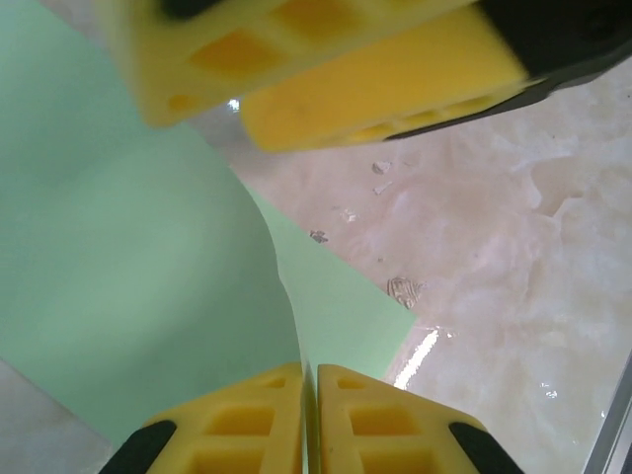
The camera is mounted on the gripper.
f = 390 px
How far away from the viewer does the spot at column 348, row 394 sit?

Its depth is about 2.9in.

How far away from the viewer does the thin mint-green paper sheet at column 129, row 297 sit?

Its depth is about 5.2in.

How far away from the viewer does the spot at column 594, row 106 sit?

Its depth is about 9.1in.

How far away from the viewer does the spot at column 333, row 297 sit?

Its depth is about 6.0in.

